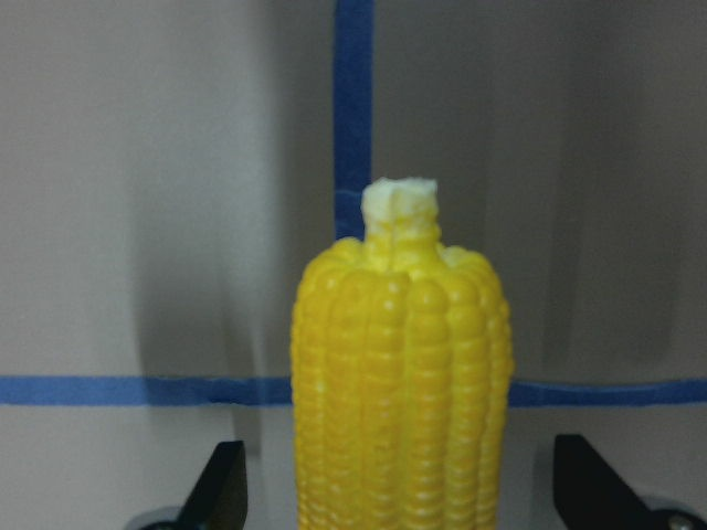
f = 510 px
Operator: Up or down, and how much, to bring the fingers in line with the corn at 403,361 in the wrist camera picture?
Robot: In the gripper frame, the vertical correction needed to align with the corn at 403,361 is 45 mm up.
